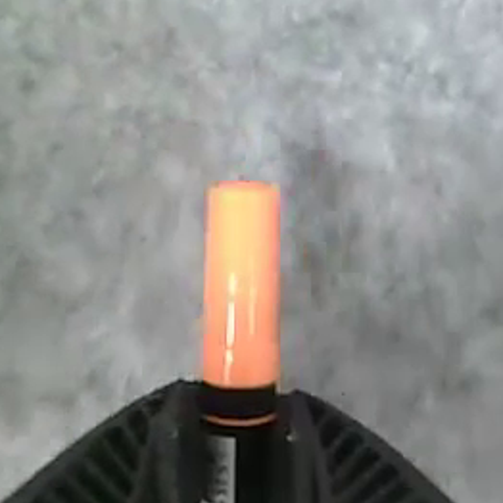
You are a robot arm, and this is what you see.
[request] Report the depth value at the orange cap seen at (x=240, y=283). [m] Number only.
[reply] 0.112
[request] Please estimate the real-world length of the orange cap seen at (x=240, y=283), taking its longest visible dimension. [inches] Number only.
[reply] 1.1
